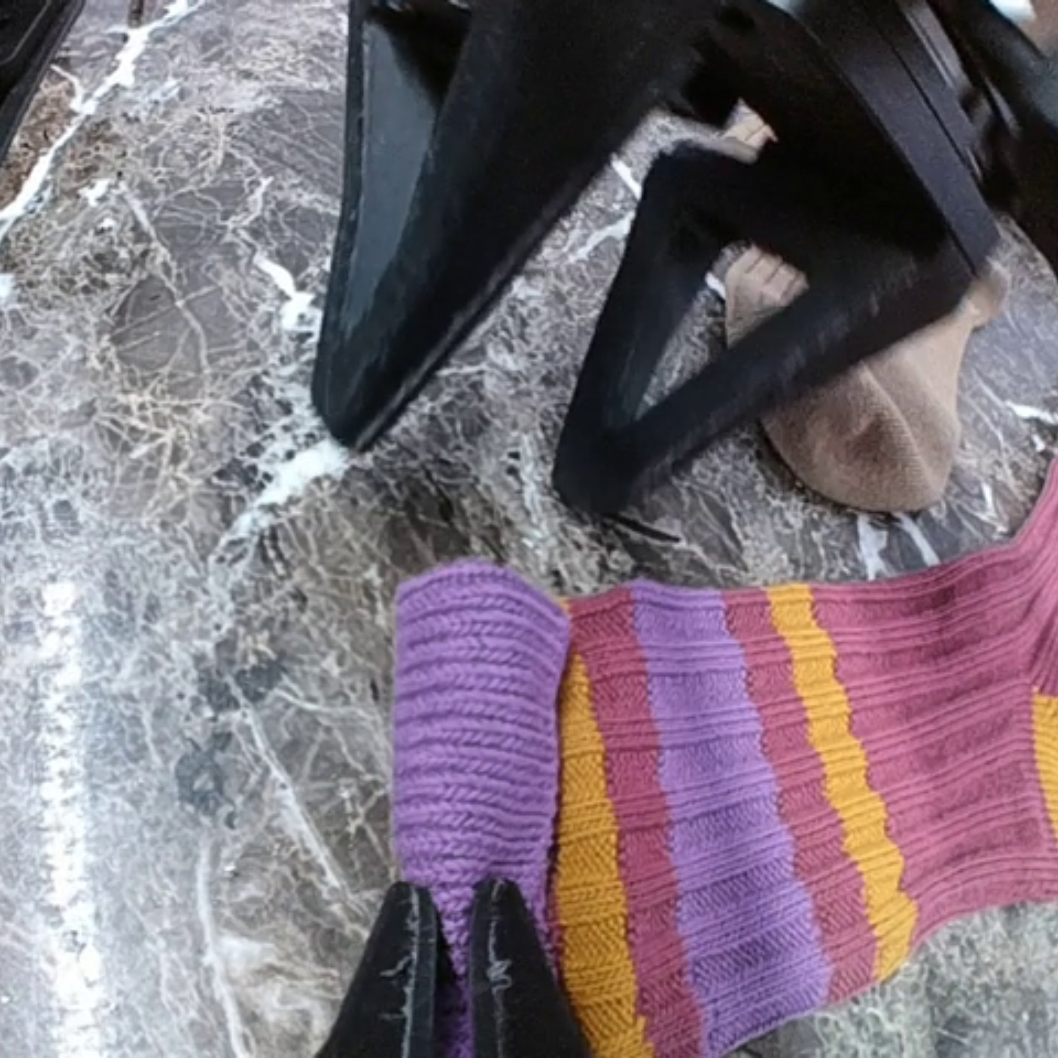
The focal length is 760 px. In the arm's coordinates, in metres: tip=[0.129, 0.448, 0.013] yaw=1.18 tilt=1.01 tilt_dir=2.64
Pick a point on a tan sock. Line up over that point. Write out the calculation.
Tan sock: at (871, 439)
Where the gripper would land: (453, 914)
Gap right in the picture ≈ 0.095 m
Gap up in the picture ≈ 0.091 m
Picture right, in the arm's axes = (cos(yaw), sin(yaw)) = (cos(1.18), sin(1.18)) = (0.381, 0.925)
Picture up, in the arm's axes = (-sin(yaw), cos(yaw)) = (-0.925, 0.381)
Move = gap right * picture right + gap up * picture up = 0.095 * (0.381, 0.925) + 0.091 * (-0.925, 0.381) = (-0.048, 0.123) m
Target = tip + move = (0.129, 0.448) + (-0.048, 0.123) = (0.081, 0.571) m
Distance to move = sqrt((-0.048)^2 + 0.123^2) = 0.132 m
Lined up before moving (within 0.02 m)? 0.132 >= 0.02, so no
